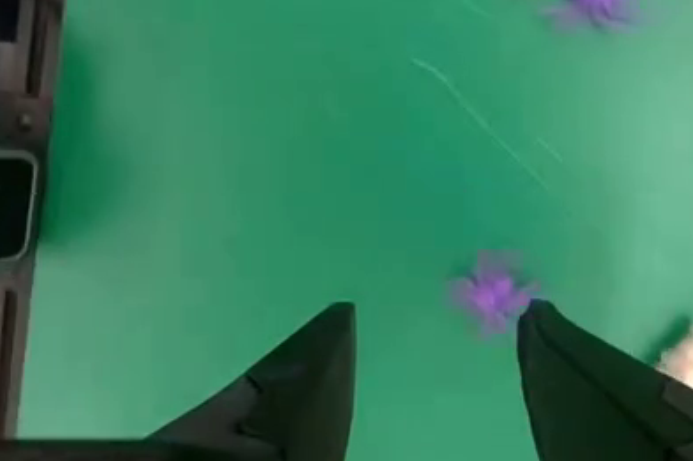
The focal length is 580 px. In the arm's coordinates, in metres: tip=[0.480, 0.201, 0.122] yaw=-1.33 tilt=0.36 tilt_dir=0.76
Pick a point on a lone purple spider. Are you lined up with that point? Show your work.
Lone purple spider: pixel (492, 290)
Where the gripper would land: (459, 270)
Gap right in the picture ≈ 0.011 m
Gap up in the picture ≈ -0.007 m
Picture right, in the arm's axes = (cos(yaw), sin(yaw)) = (cos(-1.33), sin(-1.33)) = (0.238, -0.971)
Picture up, in the arm's axes = (-sin(yaw), cos(yaw)) = (0.971, 0.238)
Move = gap right · picture right + gap up · picture up = 0.011 · (0.238, -0.971) + (-0.007) · (0.971, 0.238) = (-0.004, -0.012) m
New position = tip + move = (0.480, 0.201) + (-0.004, -0.012) = (0.476, 0.189) m
Distance to move = √((-0.004)² + (-0.012)²) = 0.013 m
Lined up (within 0.02 m)? 0.013 < 0.02, so yes
